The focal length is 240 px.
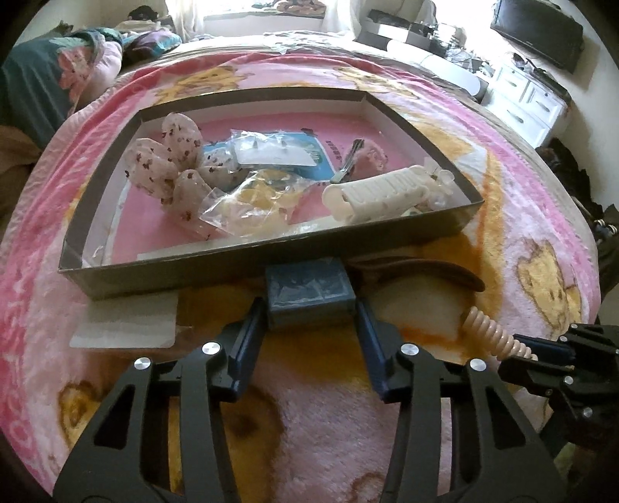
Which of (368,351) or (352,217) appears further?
(352,217)

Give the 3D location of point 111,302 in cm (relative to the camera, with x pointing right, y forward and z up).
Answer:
(-11.6, 10.2, -3.3)

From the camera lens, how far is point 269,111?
0.853 feet

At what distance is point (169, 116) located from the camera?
156mm

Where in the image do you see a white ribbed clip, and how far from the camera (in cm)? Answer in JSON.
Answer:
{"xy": [377, 193], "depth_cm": 13.4}

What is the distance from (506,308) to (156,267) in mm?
239

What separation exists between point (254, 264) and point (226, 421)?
0.082 m

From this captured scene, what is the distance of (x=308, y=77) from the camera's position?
39.9cm

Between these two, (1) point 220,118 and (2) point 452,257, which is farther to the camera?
(1) point 220,118

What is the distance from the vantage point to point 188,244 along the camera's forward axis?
143 millimetres

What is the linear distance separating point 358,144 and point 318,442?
203 mm

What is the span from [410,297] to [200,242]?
0.139 meters

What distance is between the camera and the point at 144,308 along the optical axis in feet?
0.332

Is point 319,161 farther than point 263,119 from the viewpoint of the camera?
No

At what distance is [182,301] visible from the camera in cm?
12.0

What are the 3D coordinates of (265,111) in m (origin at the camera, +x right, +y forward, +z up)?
(-0.054, 0.258, 0.167)

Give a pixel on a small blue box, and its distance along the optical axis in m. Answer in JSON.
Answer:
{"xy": [309, 294], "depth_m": 0.109}

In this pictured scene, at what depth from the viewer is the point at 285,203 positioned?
0.155 metres

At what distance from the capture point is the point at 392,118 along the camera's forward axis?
24.3cm
